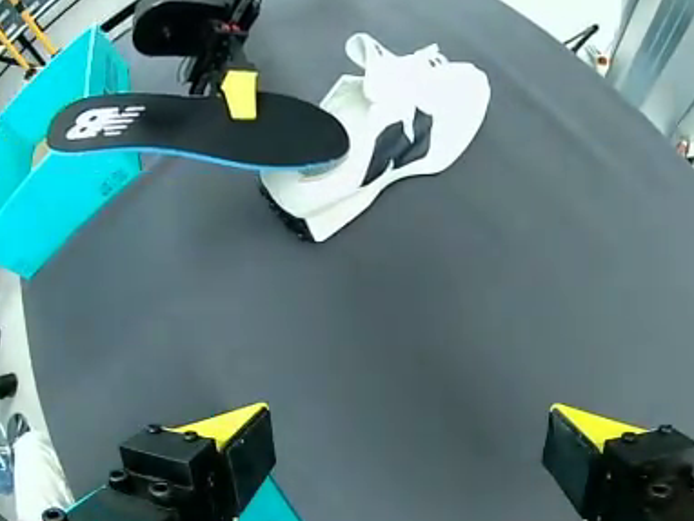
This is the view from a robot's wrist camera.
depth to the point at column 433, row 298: 0.370 m
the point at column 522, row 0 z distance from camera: 1.596 m
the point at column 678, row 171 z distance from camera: 0.362 m
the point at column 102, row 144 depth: 0.216 m
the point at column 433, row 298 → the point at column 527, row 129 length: 0.249 m
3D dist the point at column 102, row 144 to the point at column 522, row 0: 2.220 m
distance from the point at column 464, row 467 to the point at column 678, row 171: 0.466 m
